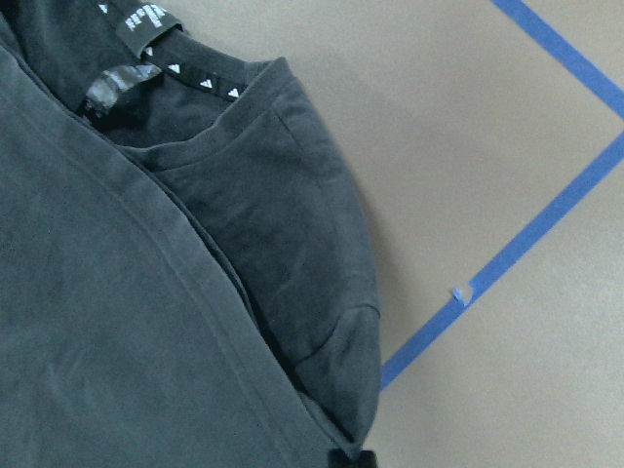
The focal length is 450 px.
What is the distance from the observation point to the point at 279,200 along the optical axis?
266 millimetres

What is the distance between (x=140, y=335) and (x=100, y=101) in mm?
139

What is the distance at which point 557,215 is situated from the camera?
23.7 cm

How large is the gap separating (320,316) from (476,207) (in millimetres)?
103

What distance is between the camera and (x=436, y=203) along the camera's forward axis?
0.808 ft

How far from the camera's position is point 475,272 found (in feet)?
0.805

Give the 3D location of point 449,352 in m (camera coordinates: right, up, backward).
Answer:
(0.076, -0.067, -0.250)

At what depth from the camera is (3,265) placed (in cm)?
27.8

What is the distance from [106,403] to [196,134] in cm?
16.3

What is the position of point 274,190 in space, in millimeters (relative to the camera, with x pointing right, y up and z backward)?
(-23, 25, -266)

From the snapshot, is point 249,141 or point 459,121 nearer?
point 459,121

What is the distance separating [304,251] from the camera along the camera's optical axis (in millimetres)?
267

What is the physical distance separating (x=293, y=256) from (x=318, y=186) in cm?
4.5

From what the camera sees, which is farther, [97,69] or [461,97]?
[97,69]

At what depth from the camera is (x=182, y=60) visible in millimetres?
260

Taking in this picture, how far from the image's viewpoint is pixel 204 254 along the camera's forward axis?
0.250 meters

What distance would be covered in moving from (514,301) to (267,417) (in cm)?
14.3

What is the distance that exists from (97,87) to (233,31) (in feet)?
0.281

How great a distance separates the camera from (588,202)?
0.769ft

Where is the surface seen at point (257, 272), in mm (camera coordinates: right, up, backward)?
(-33, -24, -268)

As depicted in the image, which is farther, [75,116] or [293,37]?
[75,116]
